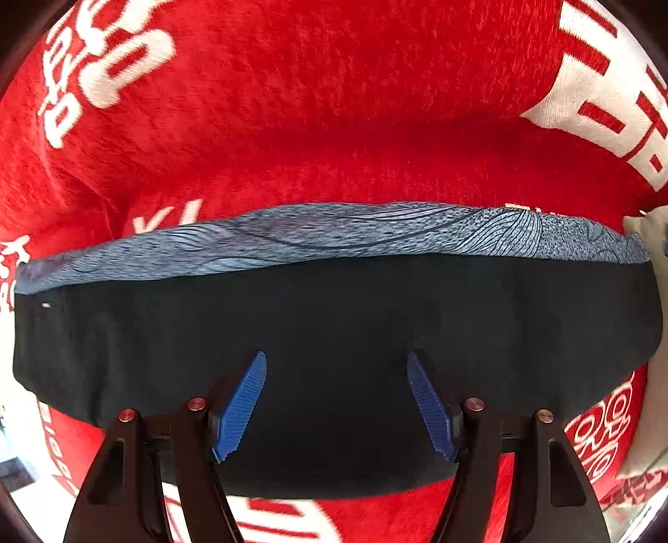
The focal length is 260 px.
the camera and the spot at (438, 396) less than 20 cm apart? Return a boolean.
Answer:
true
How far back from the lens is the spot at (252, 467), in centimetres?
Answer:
Maybe 12.7 cm.
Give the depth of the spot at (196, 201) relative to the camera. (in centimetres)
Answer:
The spot at (196, 201) sits about 18.2 cm away.
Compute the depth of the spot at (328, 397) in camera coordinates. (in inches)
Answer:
That's 5.3 in.
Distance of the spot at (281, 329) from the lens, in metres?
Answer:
The depth is 0.144 m.
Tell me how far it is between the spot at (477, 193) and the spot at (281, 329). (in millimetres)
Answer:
Around 170 mm, point to point.
